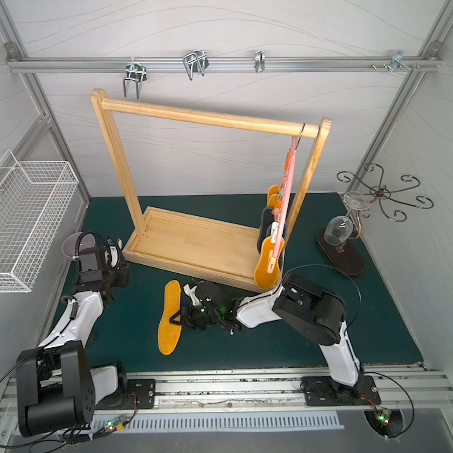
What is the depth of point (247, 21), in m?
0.760
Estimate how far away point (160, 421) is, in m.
0.715
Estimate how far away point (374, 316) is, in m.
0.908
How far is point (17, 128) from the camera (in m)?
0.820
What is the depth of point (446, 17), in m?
0.743
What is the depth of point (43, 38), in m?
0.793
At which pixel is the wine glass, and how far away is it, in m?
(339, 230), 0.870 m
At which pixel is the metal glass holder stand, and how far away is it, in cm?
(350, 255), 103.6 cm
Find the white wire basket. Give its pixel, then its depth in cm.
(3, 235), 70.3 cm
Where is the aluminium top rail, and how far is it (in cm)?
(382, 63), 81.3 cm
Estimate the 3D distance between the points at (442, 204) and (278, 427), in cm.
76.0
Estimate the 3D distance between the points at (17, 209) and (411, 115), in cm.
124.3
